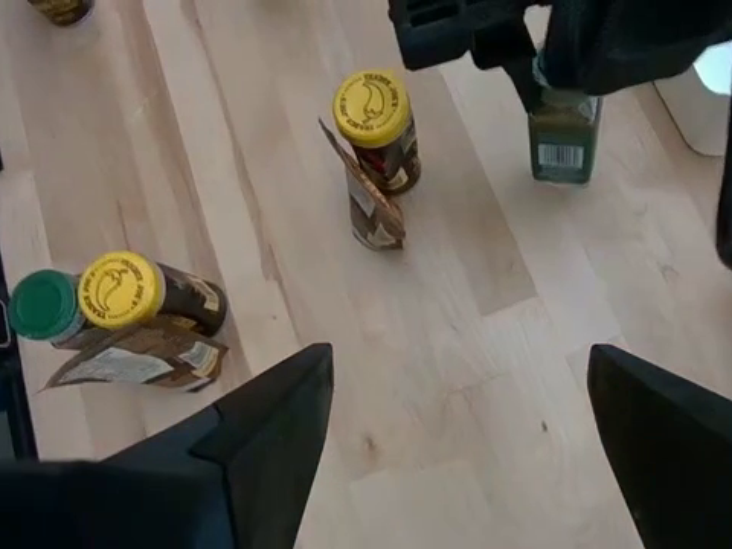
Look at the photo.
<question>Cropping away the upper part of the picture bit by bit, which of the yellow-lidded jar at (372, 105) or the green lid is the last to remain?</question>
<answer>the green lid</answer>
<question>To pan the camera from the green lid toward the yellow-lidded jar, which way should it not turn, right or left?</question>
<answer>left</answer>
<question>To start with the leftmost of the two items in the image, which should the arm pick up, the green lid or the yellow-lidded jar?</question>
<answer>the green lid</answer>
